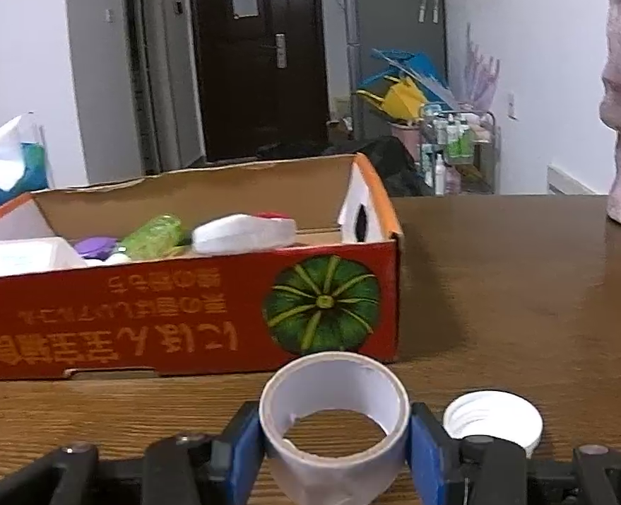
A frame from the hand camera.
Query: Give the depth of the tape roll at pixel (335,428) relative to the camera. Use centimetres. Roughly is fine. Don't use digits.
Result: Twenty-two centimetres.
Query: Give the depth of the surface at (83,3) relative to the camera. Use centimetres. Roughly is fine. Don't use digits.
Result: Two hundred fifty-four centimetres.
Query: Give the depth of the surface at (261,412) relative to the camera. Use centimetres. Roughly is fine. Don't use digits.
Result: Thirteen centimetres.
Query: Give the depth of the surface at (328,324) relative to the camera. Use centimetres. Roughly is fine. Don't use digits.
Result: Twenty-six centimetres.
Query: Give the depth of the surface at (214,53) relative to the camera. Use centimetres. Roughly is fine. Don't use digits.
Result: Four hundred forty-nine centimetres.
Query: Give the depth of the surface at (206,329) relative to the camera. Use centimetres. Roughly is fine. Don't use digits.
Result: Twenty-seven centimetres.
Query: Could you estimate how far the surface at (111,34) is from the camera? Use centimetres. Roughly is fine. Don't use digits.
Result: Two hundred ninety-four centimetres.
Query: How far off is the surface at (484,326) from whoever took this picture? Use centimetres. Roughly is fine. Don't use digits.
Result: Thirty centimetres.
